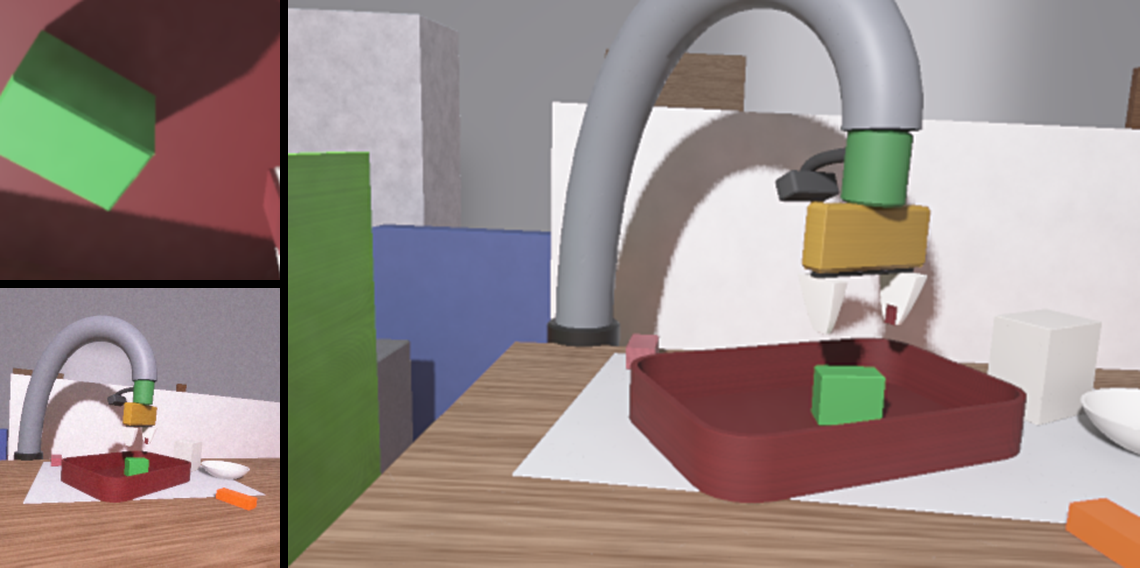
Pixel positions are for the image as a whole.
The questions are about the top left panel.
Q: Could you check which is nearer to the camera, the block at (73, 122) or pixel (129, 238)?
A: block at (73, 122)
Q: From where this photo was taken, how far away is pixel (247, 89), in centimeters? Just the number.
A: 21.2
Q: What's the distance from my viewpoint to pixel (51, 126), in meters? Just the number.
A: 0.171
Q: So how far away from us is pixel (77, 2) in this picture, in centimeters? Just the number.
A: 19.3
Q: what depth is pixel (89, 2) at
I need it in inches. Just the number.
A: 7.6
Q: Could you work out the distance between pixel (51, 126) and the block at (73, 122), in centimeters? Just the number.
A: 0.8
